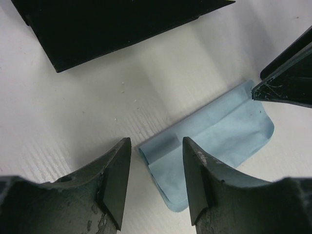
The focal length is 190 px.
the black case at pixel (121, 24) depth (from camera): 14.8 centimetres
farther from lens, the spot at (115, 182) or the cloth at pixel (214, 142): the cloth at pixel (214, 142)
camera range to the spot at (135, 105): 15.7 centimetres
depth reading for the spot at (256, 47): 20.8 centimetres
the spot at (255, 195) depth value: 4.3 centimetres
the spot at (136, 114) z distance from camera: 15.7 centimetres
sensor-to-spot at (283, 139) distance: 20.9 centimetres
Euclidean distance the spot at (255, 195) to the cloth at pixel (214, 142): 13.8 centimetres
